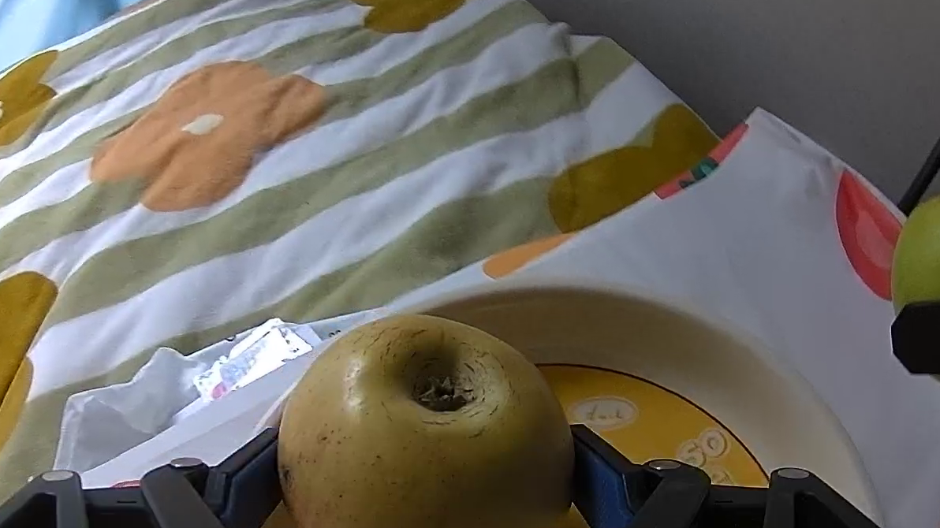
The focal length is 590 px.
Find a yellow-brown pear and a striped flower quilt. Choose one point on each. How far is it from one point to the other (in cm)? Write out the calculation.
Yellow-brown pear: at (429, 452), depth ≈ 11.7 cm
Striped flower quilt: at (200, 136), depth ≈ 62.0 cm
Gap across the image ≈ 34.2 cm
Depth gap = 62.0 - 11.7 = 50.3 cm
Straight-line distance = √(gap across the image² + depth gap²) = √(34.2² + 50.3²) = 60.8 cm
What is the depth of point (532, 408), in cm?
12.7
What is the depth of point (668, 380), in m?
0.192
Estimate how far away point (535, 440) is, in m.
0.123
